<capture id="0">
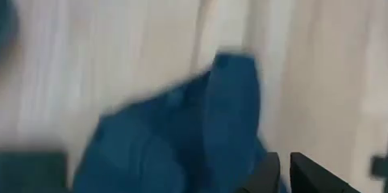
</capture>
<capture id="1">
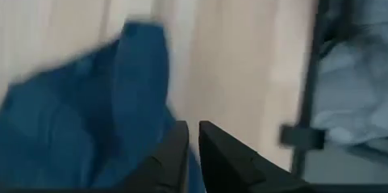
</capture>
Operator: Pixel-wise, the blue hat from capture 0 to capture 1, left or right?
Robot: left
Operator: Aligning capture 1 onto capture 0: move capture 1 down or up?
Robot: down
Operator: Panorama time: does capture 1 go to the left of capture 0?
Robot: no
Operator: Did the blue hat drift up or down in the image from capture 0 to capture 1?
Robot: up
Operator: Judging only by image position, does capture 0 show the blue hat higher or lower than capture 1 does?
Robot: lower
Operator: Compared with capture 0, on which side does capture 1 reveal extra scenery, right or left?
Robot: right
